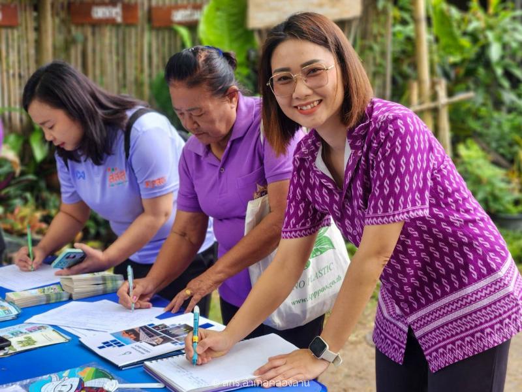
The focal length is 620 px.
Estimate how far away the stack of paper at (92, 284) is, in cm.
242.2
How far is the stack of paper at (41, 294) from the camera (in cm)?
233.6
